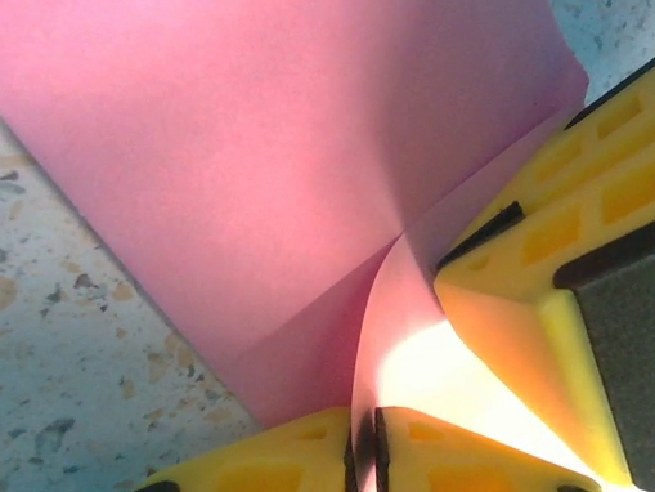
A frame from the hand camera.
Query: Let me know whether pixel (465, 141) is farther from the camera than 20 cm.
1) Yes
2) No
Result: 2)
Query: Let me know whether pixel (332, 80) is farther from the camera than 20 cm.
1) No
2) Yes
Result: 1)
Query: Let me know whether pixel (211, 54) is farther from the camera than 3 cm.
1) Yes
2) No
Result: 1)
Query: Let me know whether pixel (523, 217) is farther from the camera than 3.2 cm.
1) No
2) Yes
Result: 2)
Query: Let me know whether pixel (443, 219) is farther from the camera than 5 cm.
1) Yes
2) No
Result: 1)
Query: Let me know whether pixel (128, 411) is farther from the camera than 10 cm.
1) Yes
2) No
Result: 2)
